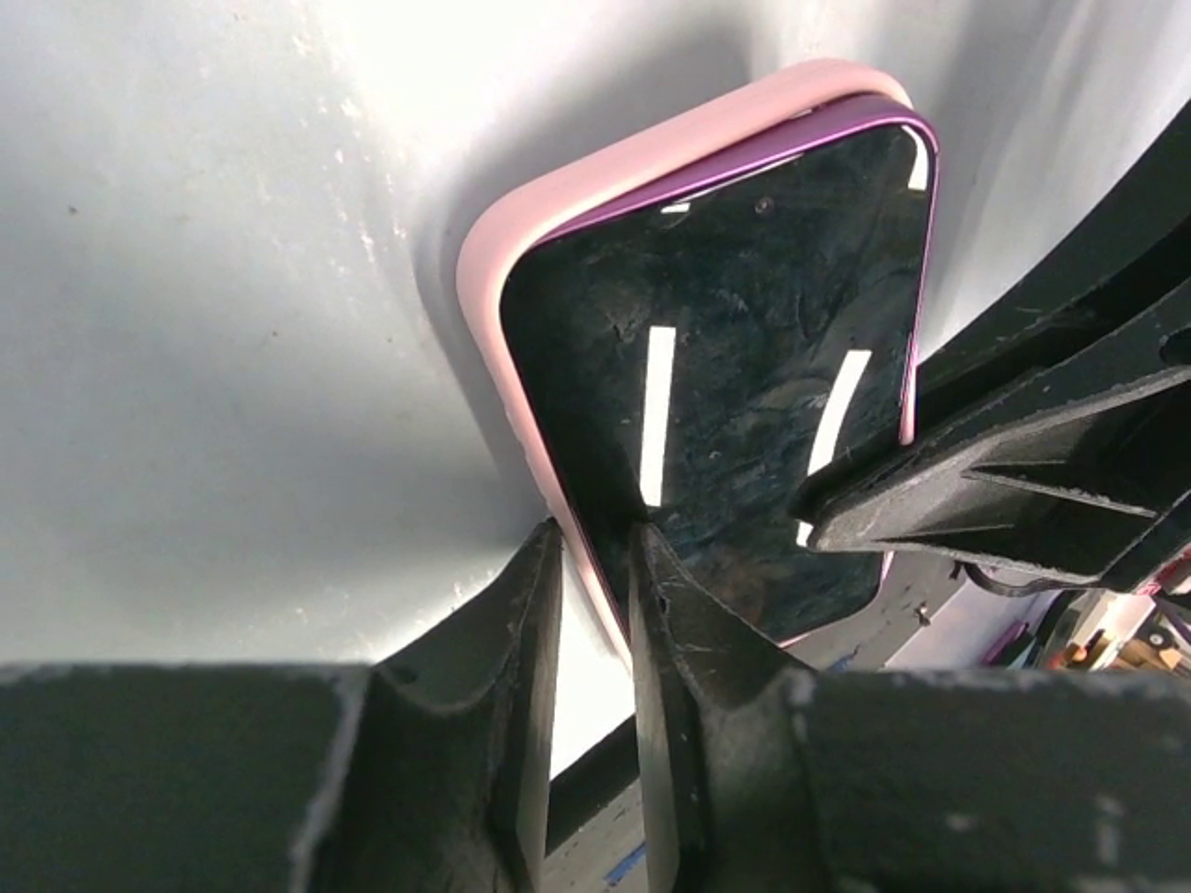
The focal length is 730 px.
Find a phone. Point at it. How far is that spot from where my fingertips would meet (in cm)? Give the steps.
Where the fingertips would meet: at (592, 538), depth ~ 14.9 cm
Phone: at (696, 333), depth ~ 11.9 cm
Forward = object depth - fingertip depth = 11.9 - 14.9 = -3.0 cm
Right of the fingertips ~ 1.7 cm
Down from the fingertips ~ -3.7 cm
Distance = sqrt(forward**2 + right**2 + down**2) = sqrt((-3.0)**2 + 1.7**2 + (-3.7)**2) = 5.1 cm
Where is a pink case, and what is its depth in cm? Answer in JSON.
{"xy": [535, 209], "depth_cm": 9.8}
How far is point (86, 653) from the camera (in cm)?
9.8
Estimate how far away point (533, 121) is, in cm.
10.2
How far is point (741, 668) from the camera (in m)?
0.076
